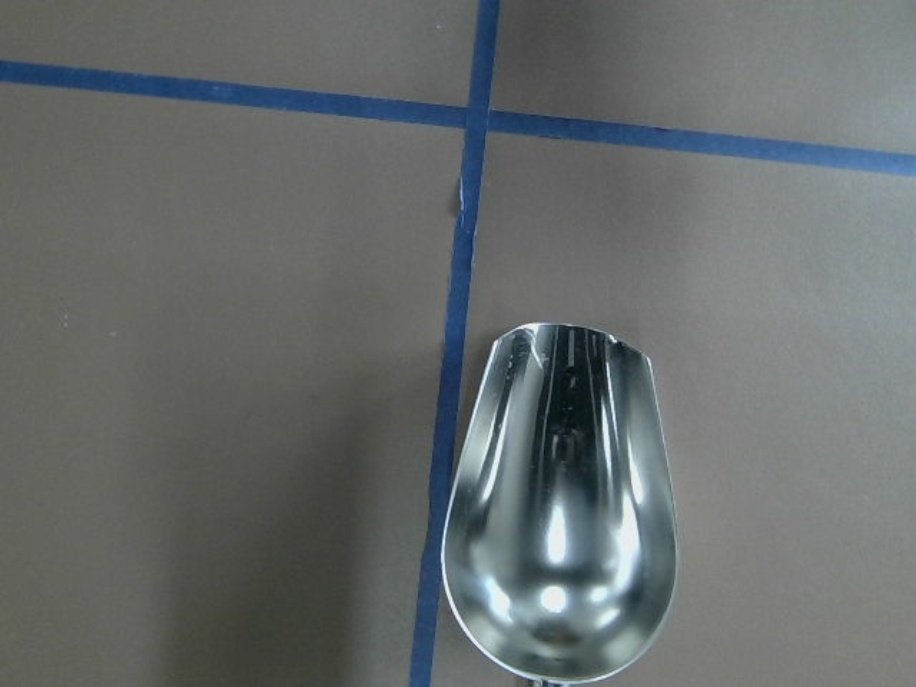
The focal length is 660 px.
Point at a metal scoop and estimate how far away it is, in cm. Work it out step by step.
Location: (561, 550)
Endpoints: (450, 504), (673, 504)
Apparent size = 673 - 450 = 223 px
Physical size ≈ 10.1 cm
Depth = focal length × physical size / apparent size = 660 × 10.1 / 223 = 29.9 cm
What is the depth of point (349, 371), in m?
0.31
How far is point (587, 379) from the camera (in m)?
0.30
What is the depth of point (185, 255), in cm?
31.0
